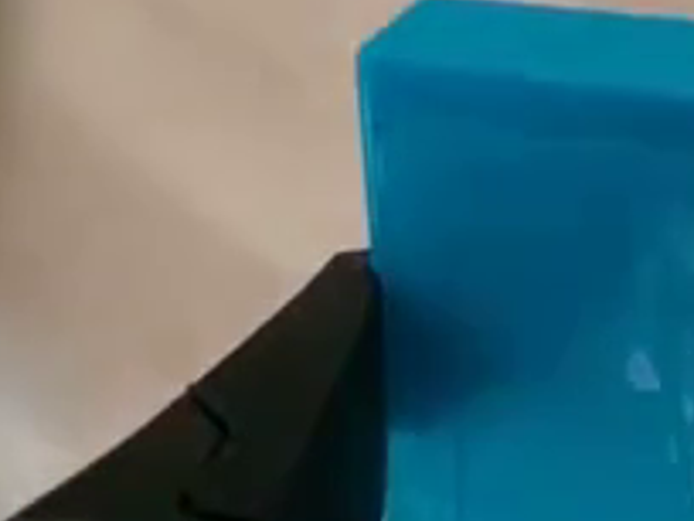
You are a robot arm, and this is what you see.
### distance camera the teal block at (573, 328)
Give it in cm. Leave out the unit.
9.3

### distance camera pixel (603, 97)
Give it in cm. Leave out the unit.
8.3

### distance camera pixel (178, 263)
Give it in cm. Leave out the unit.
31.9

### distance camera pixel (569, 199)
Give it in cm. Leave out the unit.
8.8

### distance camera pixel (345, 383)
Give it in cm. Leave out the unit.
7.9

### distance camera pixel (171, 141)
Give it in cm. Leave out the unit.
31.6

